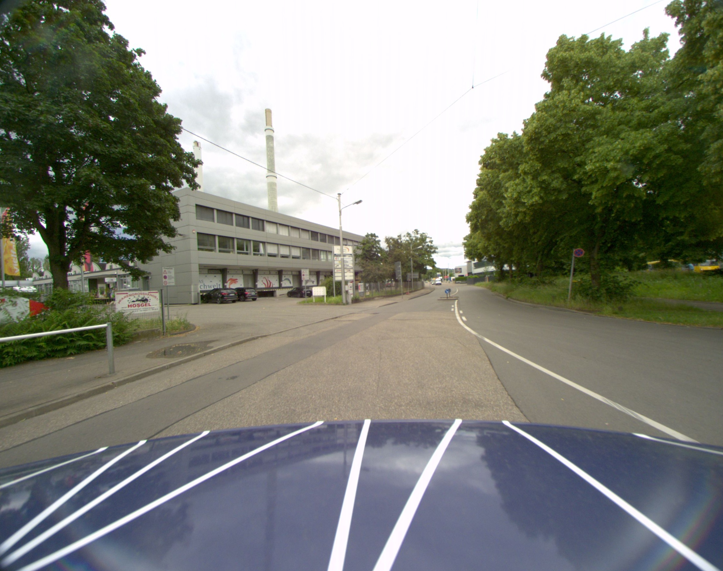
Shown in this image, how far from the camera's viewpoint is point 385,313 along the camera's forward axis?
1657cm

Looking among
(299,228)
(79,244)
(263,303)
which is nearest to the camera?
(79,244)

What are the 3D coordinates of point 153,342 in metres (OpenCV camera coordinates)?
(-6.71, 1.85, 8.87)

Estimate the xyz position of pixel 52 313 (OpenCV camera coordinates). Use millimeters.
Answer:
(-7712, 715, 6925)

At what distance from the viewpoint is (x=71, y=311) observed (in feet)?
23.1

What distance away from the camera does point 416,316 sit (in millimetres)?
13971

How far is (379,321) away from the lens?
12289 millimetres

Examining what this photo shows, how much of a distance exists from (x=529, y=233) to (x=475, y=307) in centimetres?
804

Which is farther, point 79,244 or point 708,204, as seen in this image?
point 708,204

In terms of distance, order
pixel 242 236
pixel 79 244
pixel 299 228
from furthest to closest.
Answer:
pixel 299 228, pixel 242 236, pixel 79 244

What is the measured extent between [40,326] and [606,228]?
20.7 metres

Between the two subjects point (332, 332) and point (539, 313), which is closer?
point (332, 332)

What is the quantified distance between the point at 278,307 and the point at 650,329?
21.7 metres

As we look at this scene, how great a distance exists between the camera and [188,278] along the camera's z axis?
2947 centimetres

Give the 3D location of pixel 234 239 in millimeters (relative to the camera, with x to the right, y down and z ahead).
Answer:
(-15887, -5766, 34095)

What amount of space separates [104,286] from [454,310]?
184 ft

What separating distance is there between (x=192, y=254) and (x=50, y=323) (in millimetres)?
25366

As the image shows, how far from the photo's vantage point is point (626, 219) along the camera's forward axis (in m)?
10.7

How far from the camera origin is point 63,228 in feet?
28.5

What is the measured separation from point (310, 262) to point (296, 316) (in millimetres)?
31014

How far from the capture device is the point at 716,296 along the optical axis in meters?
14.0

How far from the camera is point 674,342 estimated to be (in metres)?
6.42
